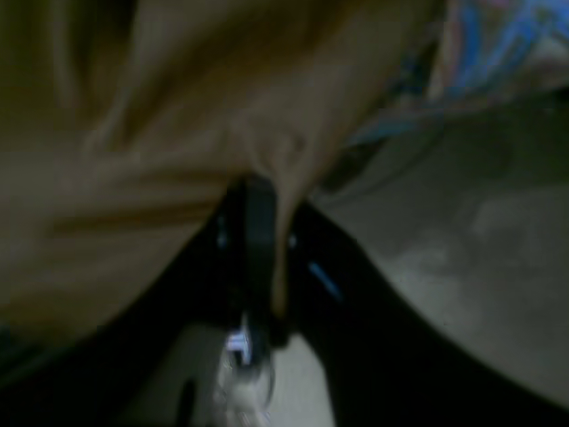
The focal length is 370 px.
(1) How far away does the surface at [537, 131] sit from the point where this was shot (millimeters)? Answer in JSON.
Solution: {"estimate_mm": 130}
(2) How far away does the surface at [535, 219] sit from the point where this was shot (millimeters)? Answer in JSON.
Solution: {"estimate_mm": 134}
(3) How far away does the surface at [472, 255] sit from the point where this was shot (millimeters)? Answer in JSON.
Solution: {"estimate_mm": 139}
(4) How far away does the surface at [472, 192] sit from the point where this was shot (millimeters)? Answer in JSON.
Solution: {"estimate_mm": 136}
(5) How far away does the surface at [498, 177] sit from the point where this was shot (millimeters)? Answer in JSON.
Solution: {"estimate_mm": 134}
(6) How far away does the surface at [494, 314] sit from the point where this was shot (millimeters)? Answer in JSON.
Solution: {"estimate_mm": 141}
